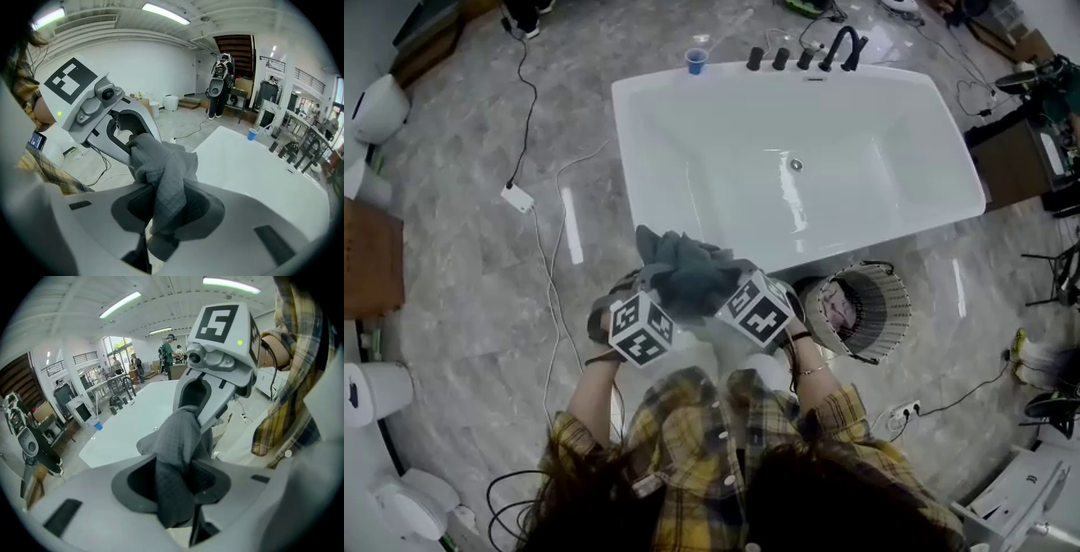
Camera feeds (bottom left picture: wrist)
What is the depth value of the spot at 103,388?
2.408 m.
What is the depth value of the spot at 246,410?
1.217 m.
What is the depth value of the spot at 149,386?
1.323 m.
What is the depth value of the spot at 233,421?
1.110 m.
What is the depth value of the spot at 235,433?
0.939 m.
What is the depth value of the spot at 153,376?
4.930 m.
